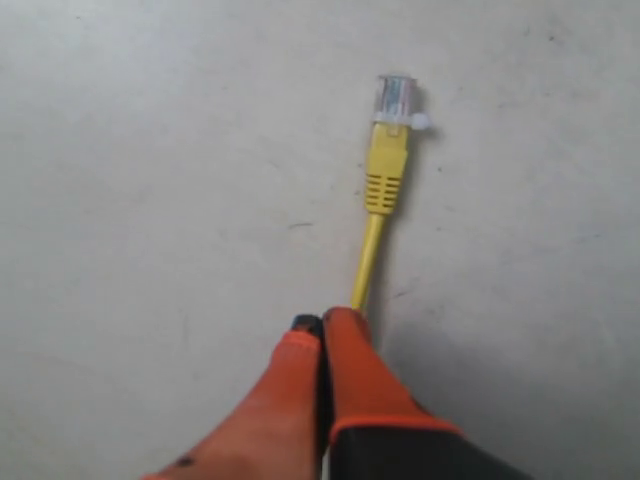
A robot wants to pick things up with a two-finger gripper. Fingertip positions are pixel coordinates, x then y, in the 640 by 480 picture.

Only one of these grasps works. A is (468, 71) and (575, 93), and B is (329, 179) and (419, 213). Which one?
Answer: B

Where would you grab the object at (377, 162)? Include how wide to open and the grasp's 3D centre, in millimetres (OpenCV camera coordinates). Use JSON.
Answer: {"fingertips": [[324, 179], [431, 206]], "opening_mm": 34, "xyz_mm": [18, -8, 151]}

